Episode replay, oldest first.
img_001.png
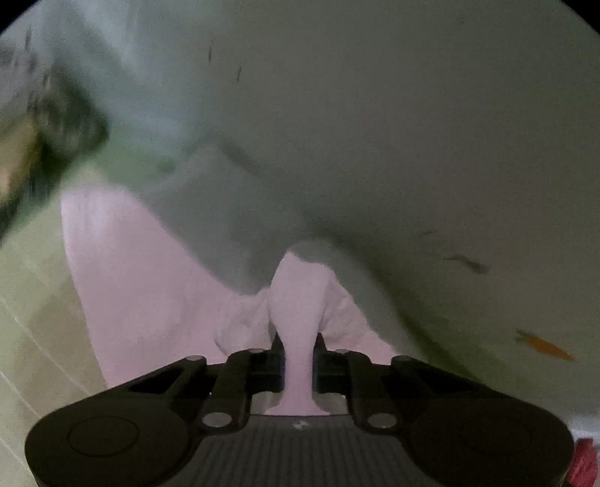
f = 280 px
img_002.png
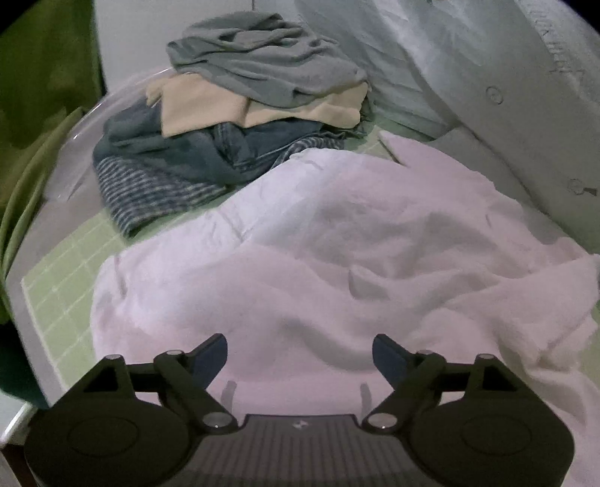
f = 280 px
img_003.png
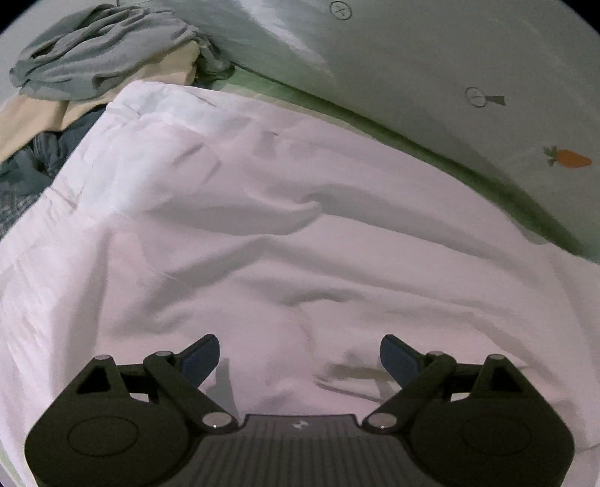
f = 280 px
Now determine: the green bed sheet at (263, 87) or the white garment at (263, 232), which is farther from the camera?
the green bed sheet
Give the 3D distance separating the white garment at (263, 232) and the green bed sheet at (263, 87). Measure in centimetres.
I'd say 29.2 centimetres.
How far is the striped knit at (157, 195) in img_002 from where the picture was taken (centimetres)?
27.6 centimetres, roughly.
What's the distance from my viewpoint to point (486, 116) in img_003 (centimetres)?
Around 24.2 centimetres.
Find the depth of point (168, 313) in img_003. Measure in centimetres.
19.7 centimetres or so.
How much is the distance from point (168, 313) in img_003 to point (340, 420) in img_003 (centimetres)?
Close to 17.5 centimetres.
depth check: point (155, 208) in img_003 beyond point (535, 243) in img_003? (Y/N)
N
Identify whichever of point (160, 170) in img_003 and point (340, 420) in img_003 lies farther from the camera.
Point (160, 170) in img_003 is the more distant one.
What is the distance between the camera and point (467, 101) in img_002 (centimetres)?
Depth: 31.5 centimetres.
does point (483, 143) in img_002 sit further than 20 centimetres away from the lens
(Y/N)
Y
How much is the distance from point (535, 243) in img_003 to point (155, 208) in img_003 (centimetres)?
I'd say 47.0 centimetres.
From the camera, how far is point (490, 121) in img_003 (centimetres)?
The depth is 24.4 centimetres.
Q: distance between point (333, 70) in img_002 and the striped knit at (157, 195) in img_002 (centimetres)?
Close to 28.2 centimetres.
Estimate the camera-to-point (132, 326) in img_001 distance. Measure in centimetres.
Its depth is about 19.9 centimetres.
